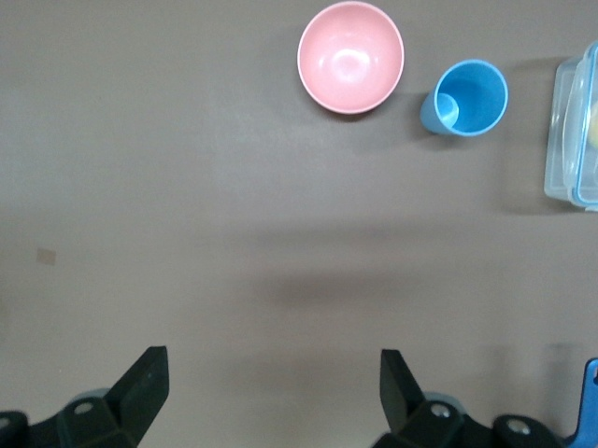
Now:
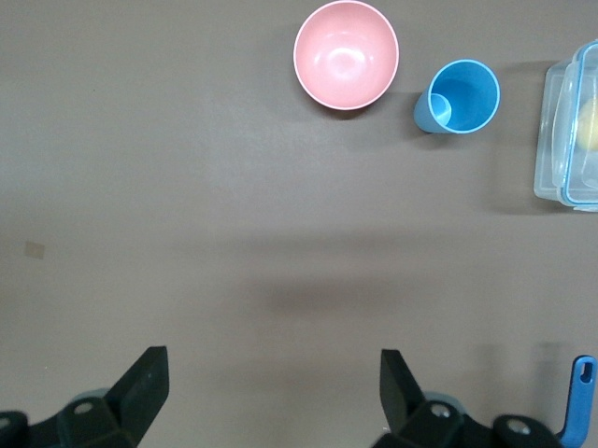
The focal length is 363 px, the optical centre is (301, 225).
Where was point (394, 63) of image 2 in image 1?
[400, 65]
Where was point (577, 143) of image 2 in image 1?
[589, 141]
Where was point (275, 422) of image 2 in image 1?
[284, 423]
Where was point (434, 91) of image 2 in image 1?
[441, 92]
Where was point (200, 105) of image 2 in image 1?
[205, 110]
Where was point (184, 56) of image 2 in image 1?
[188, 61]
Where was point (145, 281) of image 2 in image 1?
[154, 285]
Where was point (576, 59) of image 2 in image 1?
[587, 55]
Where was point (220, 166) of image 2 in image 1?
[227, 171]
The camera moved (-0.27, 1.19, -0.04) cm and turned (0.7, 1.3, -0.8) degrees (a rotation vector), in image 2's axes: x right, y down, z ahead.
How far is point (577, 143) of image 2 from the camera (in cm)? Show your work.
In image 1: (589, 141)
Lens distortion: small
Corrected for the turn = (589, 141) rotated by (-0.7, -1.3, 0.8) degrees = (576, 151)
Shift in y = 151 - 143 = 8 px, too small to triangulate
Estimated depth ~ 48.3 cm
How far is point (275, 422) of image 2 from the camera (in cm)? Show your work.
In image 1: (284, 423)
Lens distortion: small
Corrected for the turn = (284, 423) rotated by (-0.7, -1.3, 0.8) degrees = (273, 429)
Shift in y = 429 - 422 = 7 px, too small to triangulate
Estimated depth ~ 58.8 cm
